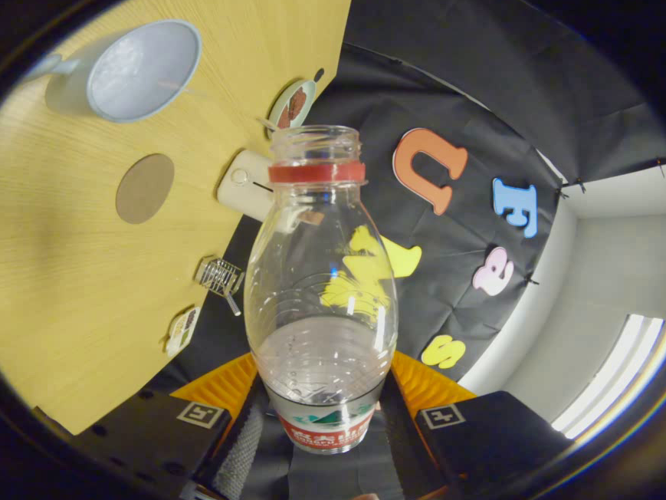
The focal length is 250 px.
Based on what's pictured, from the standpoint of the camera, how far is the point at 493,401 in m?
0.06

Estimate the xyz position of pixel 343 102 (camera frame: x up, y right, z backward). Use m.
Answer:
(0.607, 0.043, -0.756)

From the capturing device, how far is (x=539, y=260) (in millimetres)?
1133

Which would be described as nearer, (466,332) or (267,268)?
(267,268)

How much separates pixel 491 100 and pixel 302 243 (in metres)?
1.19

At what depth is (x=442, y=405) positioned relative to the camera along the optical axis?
0.07 m

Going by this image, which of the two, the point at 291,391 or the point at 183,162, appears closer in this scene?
the point at 291,391

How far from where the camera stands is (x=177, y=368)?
32.60 inches

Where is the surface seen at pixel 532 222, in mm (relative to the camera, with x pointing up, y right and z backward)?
(173, 1084, -1042)

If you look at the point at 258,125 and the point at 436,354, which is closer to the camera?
the point at 258,125

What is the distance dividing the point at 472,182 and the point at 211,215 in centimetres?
99.4

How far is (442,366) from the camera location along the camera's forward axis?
110.9 centimetres

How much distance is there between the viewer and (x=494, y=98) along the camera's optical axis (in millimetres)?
695

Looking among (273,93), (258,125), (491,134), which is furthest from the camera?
(491,134)

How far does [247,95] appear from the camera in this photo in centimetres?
34.8

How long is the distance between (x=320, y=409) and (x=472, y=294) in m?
1.18

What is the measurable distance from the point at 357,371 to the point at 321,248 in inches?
2.14

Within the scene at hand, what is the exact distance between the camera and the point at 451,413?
0.206 feet

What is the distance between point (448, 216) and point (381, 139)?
1.428ft

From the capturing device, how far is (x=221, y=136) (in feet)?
1.22

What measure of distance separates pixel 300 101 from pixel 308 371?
26.07 inches

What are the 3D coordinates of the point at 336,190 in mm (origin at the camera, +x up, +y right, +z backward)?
(23, 1, -84)

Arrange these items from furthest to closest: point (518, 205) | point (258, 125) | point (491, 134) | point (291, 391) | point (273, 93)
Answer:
point (518, 205), point (491, 134), point (258, 125), point (273, 93), point (291, 391)
